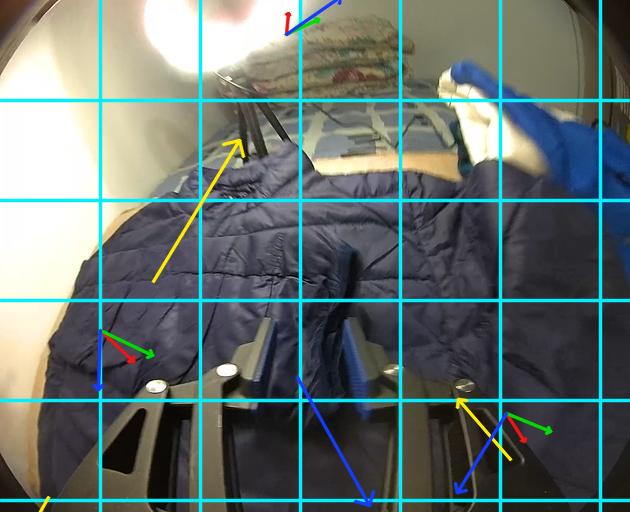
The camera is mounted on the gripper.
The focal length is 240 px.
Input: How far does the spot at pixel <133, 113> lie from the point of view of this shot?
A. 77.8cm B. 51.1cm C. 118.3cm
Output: B. 51.1cm
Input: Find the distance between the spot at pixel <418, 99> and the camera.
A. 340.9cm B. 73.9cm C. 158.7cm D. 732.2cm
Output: B. 73.9cm
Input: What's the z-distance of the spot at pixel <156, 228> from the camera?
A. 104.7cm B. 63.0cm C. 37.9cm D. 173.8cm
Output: C. 37.9cm
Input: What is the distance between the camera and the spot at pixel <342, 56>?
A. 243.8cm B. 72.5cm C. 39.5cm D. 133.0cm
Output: B. 72.5cm
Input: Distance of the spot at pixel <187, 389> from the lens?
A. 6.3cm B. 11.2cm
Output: A. 6.3cm
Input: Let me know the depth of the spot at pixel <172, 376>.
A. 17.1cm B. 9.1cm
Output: A. 17.1cm
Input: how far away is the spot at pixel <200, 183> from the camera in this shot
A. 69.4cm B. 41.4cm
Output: B. 41.4cm
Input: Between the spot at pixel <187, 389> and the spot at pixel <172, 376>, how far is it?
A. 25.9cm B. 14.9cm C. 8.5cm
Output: B. 14.9cm
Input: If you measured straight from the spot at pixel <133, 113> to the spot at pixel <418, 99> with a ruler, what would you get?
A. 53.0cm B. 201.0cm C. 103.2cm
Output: C. 103.2cm
